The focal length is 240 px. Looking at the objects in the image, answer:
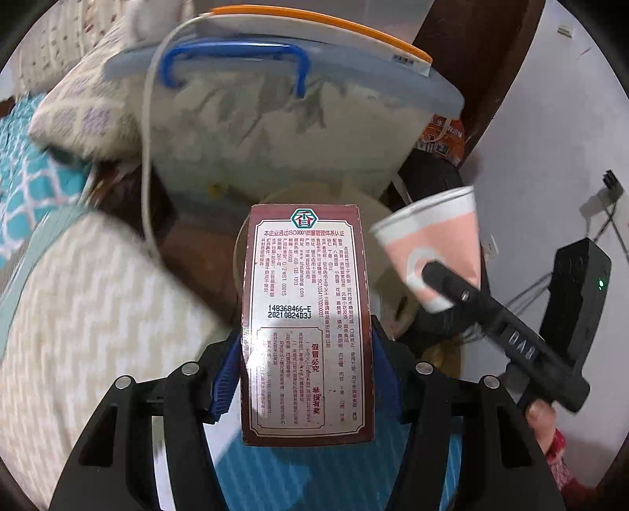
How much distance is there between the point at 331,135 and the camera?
24.2cm

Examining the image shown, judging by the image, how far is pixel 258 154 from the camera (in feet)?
0.910

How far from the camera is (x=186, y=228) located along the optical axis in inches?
18.93

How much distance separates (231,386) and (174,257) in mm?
449

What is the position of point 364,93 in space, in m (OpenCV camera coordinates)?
(0.056, -0.169, 0.190)

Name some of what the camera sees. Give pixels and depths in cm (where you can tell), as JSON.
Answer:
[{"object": "flat maroon box", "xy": [307, 314], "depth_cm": 9.9}, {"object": "tan waste bin", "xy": [377, 255]}, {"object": "cream patterned bedspread", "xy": [91, 306]}, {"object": "clear storage tub", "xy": [282, 118]}, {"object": "pink-and-white paper cup", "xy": [436, 243], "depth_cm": 15.4}]

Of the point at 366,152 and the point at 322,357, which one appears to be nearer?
the point at 322,357

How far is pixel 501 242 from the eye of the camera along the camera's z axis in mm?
608

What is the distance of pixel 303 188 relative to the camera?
0.299m

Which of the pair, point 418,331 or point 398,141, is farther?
point 418,331

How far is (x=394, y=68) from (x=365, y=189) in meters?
0.178

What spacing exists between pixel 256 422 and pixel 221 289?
0.379 metres

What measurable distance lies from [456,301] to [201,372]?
15.7 cm

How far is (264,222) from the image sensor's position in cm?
11.4

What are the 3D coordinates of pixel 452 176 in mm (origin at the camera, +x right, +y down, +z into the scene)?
(509, -311, 700)

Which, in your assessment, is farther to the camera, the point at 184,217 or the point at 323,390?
the point at 184,217

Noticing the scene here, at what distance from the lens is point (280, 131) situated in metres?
0.243

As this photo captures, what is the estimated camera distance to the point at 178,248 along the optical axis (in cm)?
45.9
